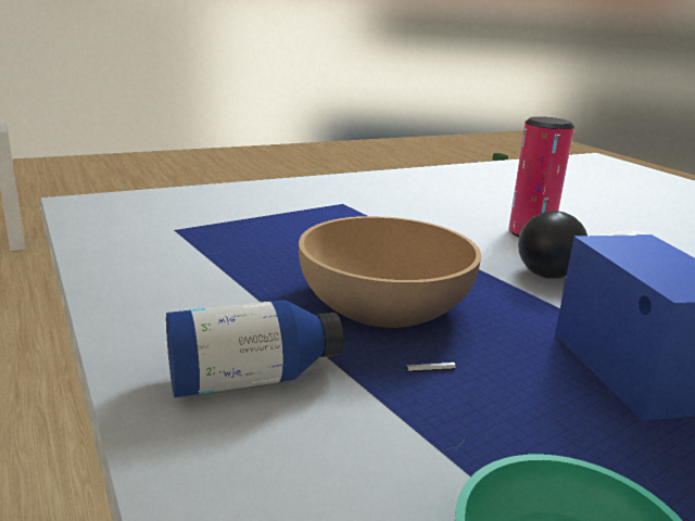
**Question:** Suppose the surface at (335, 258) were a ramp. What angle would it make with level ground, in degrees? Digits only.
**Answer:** 56

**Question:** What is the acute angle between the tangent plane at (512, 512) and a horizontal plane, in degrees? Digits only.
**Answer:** 28

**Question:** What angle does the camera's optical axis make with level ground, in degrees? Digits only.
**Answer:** 22

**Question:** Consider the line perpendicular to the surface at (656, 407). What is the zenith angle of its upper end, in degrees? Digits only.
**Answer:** 90

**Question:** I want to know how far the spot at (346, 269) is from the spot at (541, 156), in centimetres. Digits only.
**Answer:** 26.4

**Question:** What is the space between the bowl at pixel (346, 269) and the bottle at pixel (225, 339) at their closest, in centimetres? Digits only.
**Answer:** 3.0

